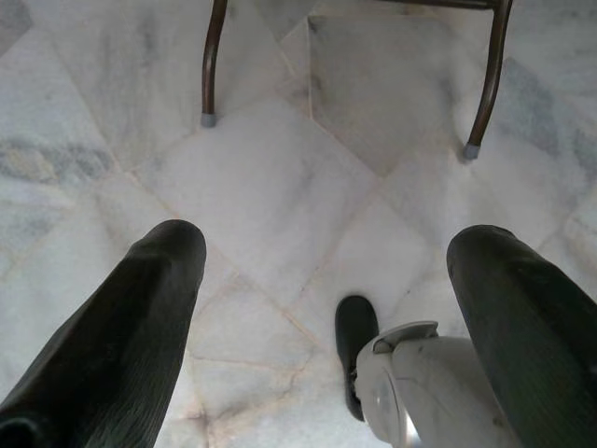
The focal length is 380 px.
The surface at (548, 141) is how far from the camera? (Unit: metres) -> about 0.655 metres
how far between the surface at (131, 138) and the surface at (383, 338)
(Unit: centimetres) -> about 56.7 centimetres
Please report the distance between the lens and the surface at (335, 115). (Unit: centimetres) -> about 66.8 centimetres
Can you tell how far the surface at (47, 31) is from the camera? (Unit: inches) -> about 28.0 inches
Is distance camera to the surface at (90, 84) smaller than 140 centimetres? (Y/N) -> Y
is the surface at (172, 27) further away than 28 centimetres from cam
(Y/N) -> Y
